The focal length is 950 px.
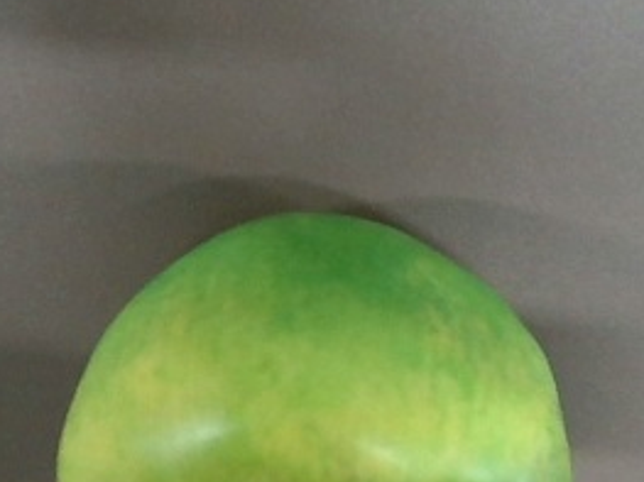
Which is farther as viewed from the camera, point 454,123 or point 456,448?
point 454,123

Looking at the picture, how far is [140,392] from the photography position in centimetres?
13.4

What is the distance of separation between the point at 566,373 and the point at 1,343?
4.49 inches

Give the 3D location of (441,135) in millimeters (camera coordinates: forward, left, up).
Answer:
(176, -22, 20)

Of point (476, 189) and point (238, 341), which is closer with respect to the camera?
point (238, 341)

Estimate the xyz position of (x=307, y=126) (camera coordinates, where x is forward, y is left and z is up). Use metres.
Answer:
(0.175, 0.003, 0.021)

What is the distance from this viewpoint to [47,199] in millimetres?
180

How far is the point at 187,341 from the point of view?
13.4 centimetres

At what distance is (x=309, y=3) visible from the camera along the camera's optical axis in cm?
16.7

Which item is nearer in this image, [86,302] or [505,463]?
[505,463]

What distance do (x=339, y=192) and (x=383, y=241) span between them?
0.026m

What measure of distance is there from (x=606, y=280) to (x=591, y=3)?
5.5cm

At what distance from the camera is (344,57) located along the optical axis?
6.71 inches

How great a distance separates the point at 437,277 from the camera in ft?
0.497

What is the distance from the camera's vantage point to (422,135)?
6.92 inches

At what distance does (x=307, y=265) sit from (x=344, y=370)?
21 millimetres

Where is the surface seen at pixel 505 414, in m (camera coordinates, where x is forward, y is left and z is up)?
(0.137, -0.026, -0.025)

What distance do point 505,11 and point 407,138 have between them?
29 millimetres

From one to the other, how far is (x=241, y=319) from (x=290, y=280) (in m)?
0.011

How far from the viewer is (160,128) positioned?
175 mm

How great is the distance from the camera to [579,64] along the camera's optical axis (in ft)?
0.562
